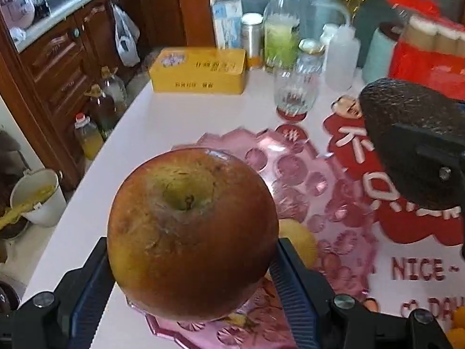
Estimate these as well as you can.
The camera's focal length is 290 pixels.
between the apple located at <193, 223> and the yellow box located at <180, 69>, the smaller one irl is the apple.
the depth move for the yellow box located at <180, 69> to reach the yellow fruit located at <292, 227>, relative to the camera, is closer
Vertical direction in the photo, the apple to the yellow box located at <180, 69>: up.
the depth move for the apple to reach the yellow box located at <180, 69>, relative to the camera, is farther
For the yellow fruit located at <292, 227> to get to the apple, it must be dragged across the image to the left.
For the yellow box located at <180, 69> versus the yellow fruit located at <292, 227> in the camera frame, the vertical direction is up.
